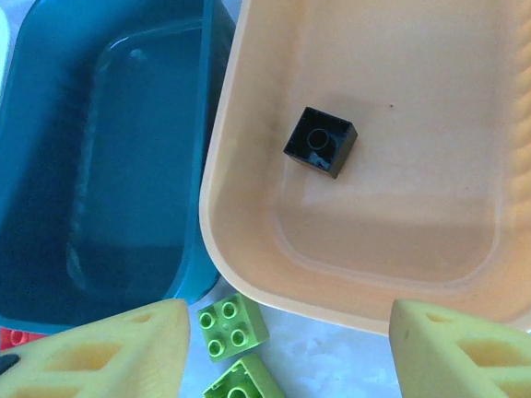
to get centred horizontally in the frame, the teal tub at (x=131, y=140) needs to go right.
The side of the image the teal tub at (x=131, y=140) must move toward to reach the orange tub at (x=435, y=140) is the right.
